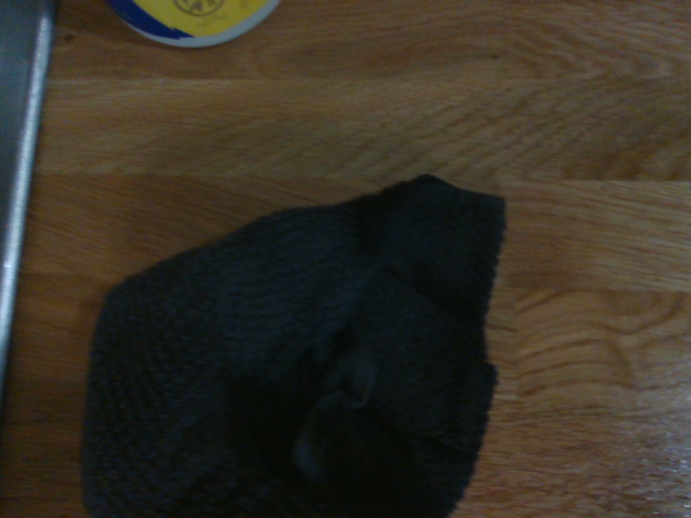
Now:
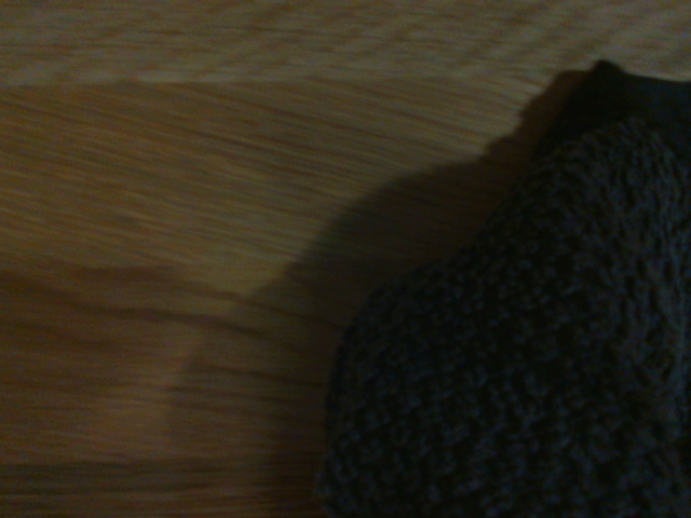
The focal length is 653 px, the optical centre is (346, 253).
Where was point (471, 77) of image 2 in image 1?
[349, 181]
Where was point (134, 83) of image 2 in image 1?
[164, 177]
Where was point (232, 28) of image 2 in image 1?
[220, 149]
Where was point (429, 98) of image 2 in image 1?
[324, 192]
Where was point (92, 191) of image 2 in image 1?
[136, 234]
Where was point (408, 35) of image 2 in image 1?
[316, 156]
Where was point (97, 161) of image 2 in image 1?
[140, 218]
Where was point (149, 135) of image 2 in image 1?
[169, 205]
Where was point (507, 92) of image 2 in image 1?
[369, 190]
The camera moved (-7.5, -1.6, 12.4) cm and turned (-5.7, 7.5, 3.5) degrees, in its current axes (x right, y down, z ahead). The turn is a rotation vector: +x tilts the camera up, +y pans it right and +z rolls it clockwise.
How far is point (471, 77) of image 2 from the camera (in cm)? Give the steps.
Same point in image 1: (349, 181)
Lens distortion: small
Corrected for the turn = (349, 181) rotated by (5.7, -7.5, -3.5) degrees = (256, 116)
Parallax in x = 256 - 471 = -215 px
Pixels from centre = 256 - 346 = -90 px
Depth = (focal length * move right - pixels from centre * move ahead) / parallax = (653 * (-7.5) - (-90) * 12.4) / (-215) = (-4897.5 - (-1116)) / (-215) = -3781.5 / (-215) = 17.6 cm
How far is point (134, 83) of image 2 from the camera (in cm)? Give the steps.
Same point in image 1: (164, 177)
Lens distortion: small
Corrected for the turn = (164, 177) rotated by (5.7, -7.5, -3.5) degrees = (57, 120)
Parallax in x = 57 - 134 = -77 px
Pixels from centre = 57 - 346 = -289 px
Depth = (focal length * move right - pixels from centre * move ahead) / parallax = (653 * (-7.5) - (-289) * 12.4) / (-77) = (-4897.5 - (-3583.6)) / (-77) = -1313.9 / (-77) = 17.1 cm
